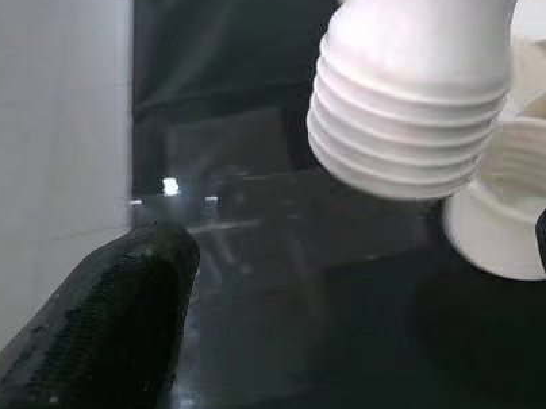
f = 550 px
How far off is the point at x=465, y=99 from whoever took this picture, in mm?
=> Roughly 124 millimeters.
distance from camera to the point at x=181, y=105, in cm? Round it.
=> Looks like 34 centimeters.
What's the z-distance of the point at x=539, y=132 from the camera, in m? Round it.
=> It's 0.21 meters away.
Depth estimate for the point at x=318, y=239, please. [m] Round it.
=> Roughly 0.25 meters from the viewpoint.
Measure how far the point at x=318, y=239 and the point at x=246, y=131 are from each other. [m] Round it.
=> Around 0.09 meters.
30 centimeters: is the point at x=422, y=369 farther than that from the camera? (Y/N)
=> N
